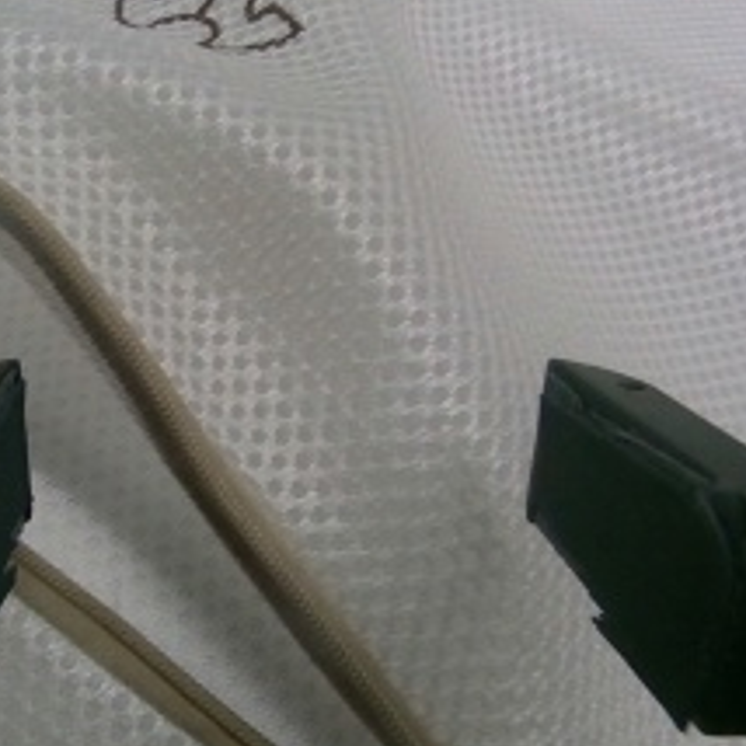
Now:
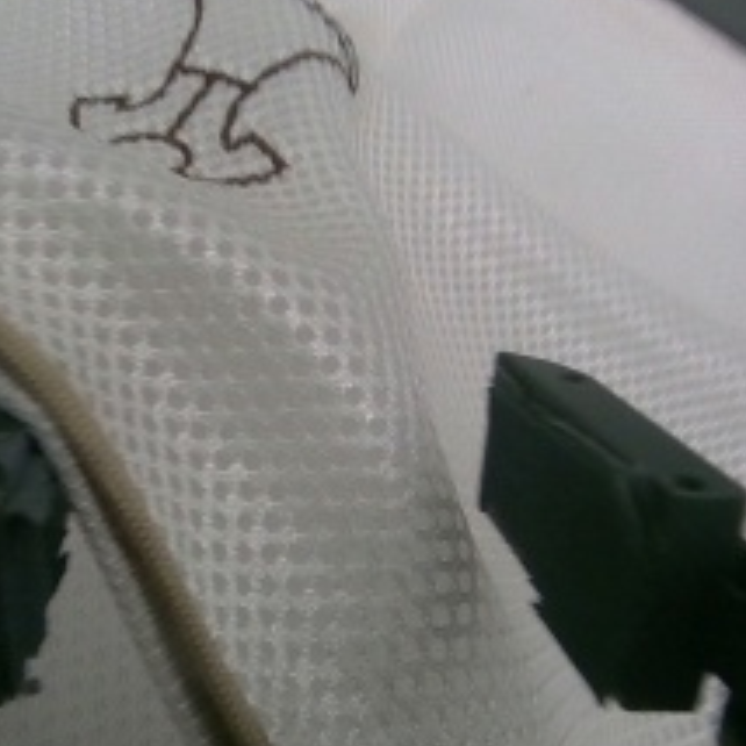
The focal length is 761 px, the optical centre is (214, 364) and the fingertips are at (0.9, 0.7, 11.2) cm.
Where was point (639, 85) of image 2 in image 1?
out of view
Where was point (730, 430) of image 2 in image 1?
out of view
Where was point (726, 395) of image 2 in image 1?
out of view
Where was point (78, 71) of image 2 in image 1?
out of view
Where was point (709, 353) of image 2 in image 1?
out of view
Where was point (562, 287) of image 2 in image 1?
[638, 113]
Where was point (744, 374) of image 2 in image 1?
out of view
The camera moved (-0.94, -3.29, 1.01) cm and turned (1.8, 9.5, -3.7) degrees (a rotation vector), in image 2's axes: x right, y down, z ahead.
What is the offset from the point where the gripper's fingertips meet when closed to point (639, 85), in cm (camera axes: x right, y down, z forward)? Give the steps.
Match in image 1: out of view, so can't triangulate
Depth ≈ 29.1 cm
Right of the camera ≈ 16.4 cm
Down from the camera ≈ -10.8 cm
Offset = (right, down, depth) − fingertips = (16.4, -10.8, 29.1) − (0.9, 0.7, 11.2) = (15.5, -11.5, 17.9) cm
Between the fingers? no
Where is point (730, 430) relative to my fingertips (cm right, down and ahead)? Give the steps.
Match in image 1: out of view, so can't triangulate
Depth ≈ 19.3 cm
Right of the camera = (x − centre x) × depth / focal length = (730 − 214) × 19.3 / 761 = 13.1 cm
Down from the camera = (y − centre y) × depth / focal length = (430 − 364) × 19.3 / 761 = 1.7 cm
Offset = (right, down, depth) − fingertips = (13.1, 1.7, 19.3) − (0.9, 0.7, 11.2) = (12.2, 1.0, 8.1) cm
Between the fingers? no
